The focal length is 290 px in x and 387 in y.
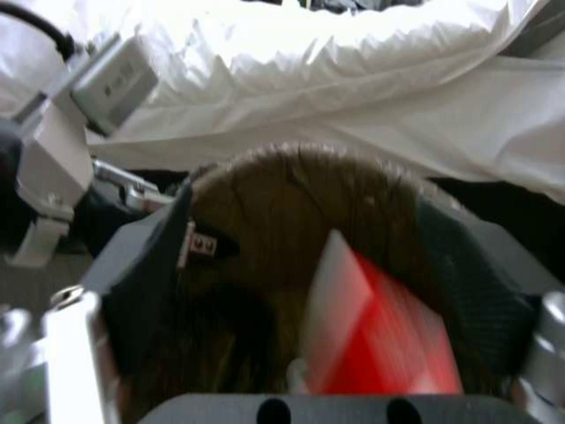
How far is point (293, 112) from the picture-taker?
19.37 inches

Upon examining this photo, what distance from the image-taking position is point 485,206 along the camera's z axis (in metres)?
0.666

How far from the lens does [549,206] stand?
0.693 metres

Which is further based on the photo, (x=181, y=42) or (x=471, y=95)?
(x=471, y=95)

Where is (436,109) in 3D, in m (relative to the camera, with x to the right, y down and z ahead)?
(0.307, -0.156, 0.568)

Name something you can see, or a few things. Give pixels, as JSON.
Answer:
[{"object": "packet", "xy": [377, 335]}]

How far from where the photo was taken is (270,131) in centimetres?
50.4

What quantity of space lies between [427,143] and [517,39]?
1.082 ft

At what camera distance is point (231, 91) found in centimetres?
46.1

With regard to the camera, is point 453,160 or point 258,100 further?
point 453,160

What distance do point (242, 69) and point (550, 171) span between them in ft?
2.256

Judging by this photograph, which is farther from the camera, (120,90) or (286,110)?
(286,110)

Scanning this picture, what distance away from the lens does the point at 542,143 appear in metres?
0.610

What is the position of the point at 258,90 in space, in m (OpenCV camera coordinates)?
(-0.038, -0.149, 0.464)

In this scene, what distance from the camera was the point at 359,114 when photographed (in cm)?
53.1

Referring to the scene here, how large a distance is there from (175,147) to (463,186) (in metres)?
0.608

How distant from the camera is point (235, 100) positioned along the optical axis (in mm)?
467

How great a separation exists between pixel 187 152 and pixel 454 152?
20.80 inches
